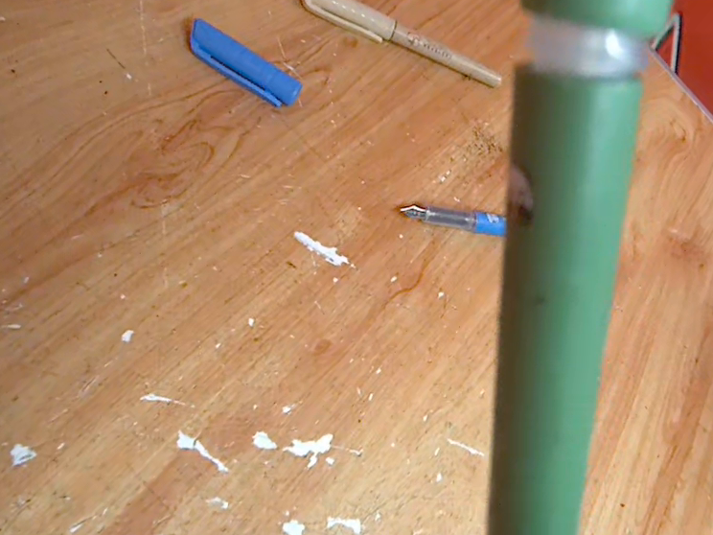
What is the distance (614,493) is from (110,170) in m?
0.29

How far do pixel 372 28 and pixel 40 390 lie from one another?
0.825ft

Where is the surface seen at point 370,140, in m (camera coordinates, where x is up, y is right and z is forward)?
(0.068, 0.011, 0.375)

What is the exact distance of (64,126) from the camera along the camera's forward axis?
0.32m

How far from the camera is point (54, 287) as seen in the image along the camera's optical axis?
0.950 feet

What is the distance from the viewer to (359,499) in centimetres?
29.3

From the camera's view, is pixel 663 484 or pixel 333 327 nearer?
pixel 333 327

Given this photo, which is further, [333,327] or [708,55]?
[708,55]

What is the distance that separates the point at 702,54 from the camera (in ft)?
1.92

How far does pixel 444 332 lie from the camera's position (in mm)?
340

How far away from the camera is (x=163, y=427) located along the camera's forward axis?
0.920 ft

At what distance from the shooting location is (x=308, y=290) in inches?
12.79

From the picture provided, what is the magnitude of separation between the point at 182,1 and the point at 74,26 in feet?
0.18

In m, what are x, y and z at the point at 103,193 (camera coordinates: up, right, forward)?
(0.031, -0.102, 0.311)

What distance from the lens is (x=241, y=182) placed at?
0.34 metres

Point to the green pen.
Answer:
(564, 291)

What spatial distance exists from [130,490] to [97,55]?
0.613 ft

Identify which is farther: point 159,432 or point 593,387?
point 159,432
